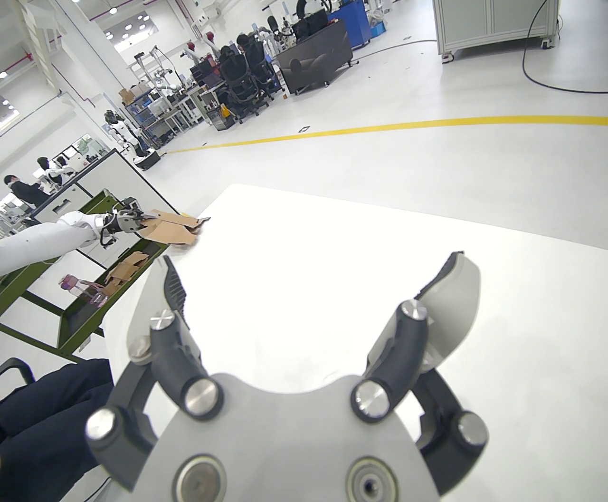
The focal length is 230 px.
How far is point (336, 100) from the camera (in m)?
2.871
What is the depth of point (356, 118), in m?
2.257
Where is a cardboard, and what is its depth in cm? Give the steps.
Position in the image: (167, 229)
Opposite edges: (142, 224), (195, 232)
Size in the image = sqrt((195 - 142)^2 + (232 - 224)^2) = 54 px
Real size: about 16.3 cm
Depth = focal length * real size / size in the image = 230 * 16.3 / 54 = 69.4 cm
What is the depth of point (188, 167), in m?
3.470
